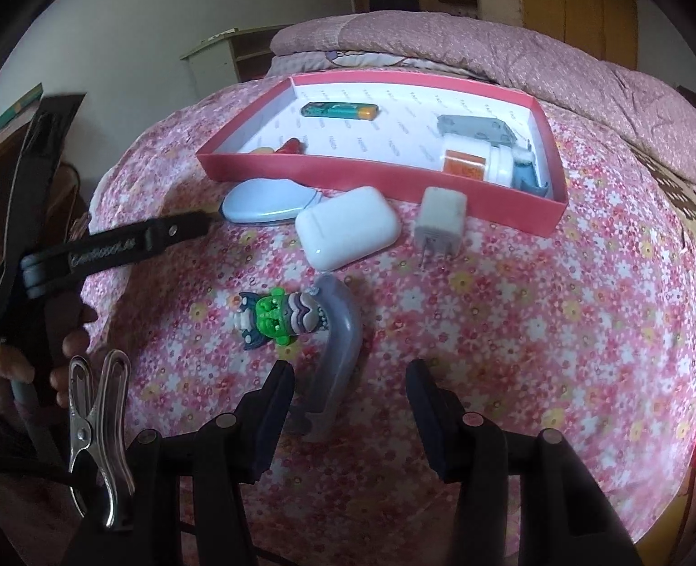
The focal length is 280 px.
* **distance camera to point (300, 165):** 17 cm
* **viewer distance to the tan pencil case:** Not visible
* **pixel of the red box:** (351, 171)
* **green battery (x, y):** (342, 110)
* **pixel of the white earbud case:** (346, 226)
* **3D dist point (550, 167) to point (252, 330):** 22 cm
* **closer to camera (point (173, 124) vs the light-blue oval case):** The light-blue oval case
